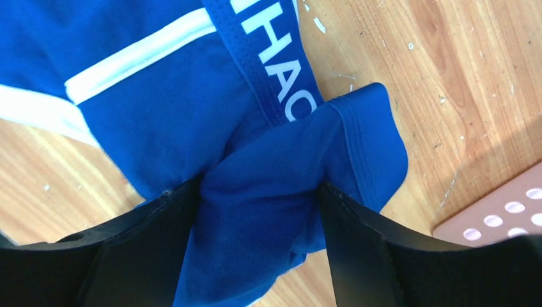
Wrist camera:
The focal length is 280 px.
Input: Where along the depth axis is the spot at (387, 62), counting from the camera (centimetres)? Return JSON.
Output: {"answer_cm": 15.4}
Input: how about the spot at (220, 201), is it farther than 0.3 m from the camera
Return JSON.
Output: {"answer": false}
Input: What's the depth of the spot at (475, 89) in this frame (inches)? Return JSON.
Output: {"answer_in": 6.5}
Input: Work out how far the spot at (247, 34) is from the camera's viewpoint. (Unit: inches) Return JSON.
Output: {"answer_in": 4.2}
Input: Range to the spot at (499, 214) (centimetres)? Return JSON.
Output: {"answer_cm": 16.5}
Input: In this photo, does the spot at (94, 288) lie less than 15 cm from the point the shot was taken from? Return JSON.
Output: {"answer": true}
